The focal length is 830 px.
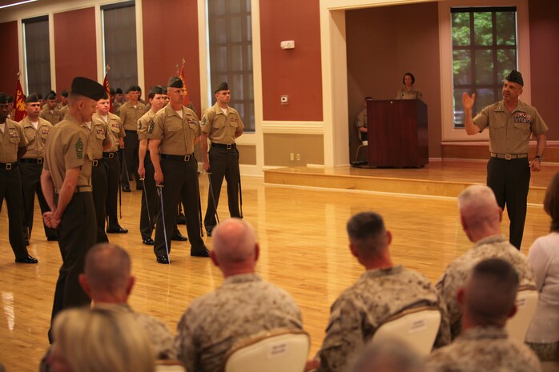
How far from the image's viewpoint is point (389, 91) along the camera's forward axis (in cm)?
1437

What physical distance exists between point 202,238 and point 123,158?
5147mm

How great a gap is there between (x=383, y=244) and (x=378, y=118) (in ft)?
30.9

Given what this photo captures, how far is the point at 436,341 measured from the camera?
9.94 feet

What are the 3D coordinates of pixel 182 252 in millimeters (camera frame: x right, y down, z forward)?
(-880, 606, 7562)

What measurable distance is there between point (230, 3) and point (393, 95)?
328 cm

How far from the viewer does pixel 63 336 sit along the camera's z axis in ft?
6.00

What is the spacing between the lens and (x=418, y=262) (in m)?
6.75

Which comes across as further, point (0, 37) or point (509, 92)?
point (0, 37)

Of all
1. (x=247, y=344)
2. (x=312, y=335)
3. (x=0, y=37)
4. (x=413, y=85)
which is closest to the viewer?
(x=247, y=344)

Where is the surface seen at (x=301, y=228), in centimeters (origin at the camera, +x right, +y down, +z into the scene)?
(23, 45, 873)

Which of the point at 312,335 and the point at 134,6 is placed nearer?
the point at 312,335

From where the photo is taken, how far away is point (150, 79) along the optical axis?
16.1 m

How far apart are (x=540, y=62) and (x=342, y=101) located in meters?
3.58

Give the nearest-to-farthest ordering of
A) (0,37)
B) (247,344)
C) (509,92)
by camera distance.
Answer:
(247,344) → (509,92) → (0,37)

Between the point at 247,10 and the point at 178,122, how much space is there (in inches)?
301

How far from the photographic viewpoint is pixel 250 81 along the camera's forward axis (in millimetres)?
14516

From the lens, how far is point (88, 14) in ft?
56.9

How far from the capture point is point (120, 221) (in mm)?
9656

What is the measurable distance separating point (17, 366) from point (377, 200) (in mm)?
6688

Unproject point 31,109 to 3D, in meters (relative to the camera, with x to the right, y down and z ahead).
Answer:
(-2.33, -0.72, 7.79)

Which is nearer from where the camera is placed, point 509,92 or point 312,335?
point 312,335

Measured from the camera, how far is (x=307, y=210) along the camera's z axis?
996cm
